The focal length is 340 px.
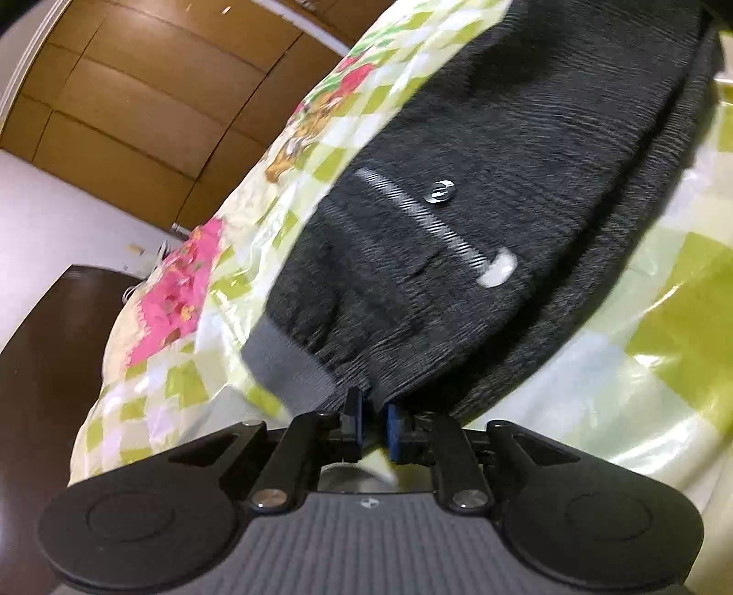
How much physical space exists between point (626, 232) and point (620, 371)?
0.181 ft

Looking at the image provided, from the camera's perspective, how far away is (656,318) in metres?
0.088

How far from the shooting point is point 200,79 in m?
1.591

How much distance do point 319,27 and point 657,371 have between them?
10.235 feet

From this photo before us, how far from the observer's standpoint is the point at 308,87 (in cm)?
186.8

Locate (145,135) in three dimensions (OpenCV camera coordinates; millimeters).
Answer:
(-1457, -1192, 1651)

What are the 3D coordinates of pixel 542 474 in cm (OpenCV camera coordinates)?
(3.8, 3.4, 6.2)

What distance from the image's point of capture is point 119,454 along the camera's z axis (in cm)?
39.9

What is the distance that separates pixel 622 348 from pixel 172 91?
2.467 meters

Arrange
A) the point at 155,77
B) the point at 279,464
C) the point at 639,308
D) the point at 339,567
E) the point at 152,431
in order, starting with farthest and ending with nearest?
the point at 155,77, the point at 152,431, the point at 639,308, the point at 279,464, the point at 339,567

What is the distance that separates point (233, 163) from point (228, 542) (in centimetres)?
237.6

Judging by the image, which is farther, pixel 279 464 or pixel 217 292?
pixel 217 292

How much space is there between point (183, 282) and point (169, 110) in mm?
1654

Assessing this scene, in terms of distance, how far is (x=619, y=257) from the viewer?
0.106 meters

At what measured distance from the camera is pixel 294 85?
1831mm

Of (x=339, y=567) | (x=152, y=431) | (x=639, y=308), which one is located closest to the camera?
(x=339, y=567)

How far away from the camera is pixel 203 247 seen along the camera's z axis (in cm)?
99.6

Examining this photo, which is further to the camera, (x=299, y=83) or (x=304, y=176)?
(x=299, y=83)

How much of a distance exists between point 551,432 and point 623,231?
0.274 ft

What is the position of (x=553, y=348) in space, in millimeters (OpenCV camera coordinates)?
(71, 12, 119)

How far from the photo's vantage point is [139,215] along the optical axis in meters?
1.922

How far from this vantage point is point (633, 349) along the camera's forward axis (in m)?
0.092

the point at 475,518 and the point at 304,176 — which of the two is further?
the point at 304,176
